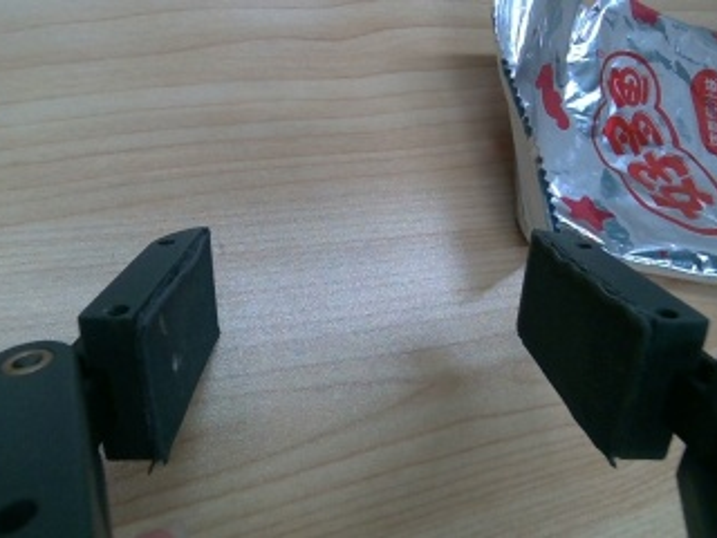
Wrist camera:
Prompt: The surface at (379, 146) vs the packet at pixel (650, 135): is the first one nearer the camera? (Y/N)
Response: Y.

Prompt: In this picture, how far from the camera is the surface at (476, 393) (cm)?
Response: It's roughly 11.7 centimetres from the lens.

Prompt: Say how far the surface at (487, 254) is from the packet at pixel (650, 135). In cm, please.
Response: Somewhere around 8.2 centimetres.

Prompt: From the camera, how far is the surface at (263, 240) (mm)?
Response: It's roughly 118 millimetres from the lens.

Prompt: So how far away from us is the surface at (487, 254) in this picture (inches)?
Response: That's 5.3 inches.

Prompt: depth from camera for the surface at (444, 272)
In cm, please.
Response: Roughly 12.9 centimetres from the viewpoint.

